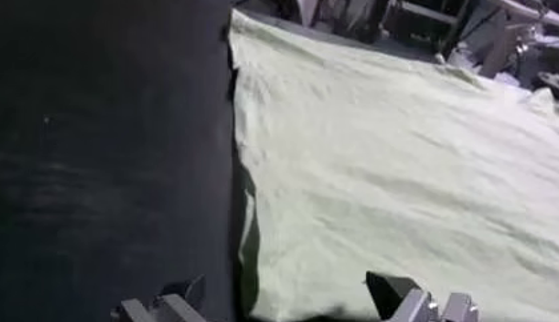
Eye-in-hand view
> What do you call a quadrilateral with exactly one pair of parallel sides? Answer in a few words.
A trapezoid, or trapezium
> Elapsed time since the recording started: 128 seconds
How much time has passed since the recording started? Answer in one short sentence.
128 seconds have passed since the recording started.
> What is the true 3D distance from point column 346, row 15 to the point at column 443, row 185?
238.6 cm
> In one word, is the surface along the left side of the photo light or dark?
Dark
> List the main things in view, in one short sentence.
There is a pale green cloth, a dark surface, gripper fingers and some clutter in the background.
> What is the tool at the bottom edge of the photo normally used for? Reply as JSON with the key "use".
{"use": "gripping and picking up objects"}
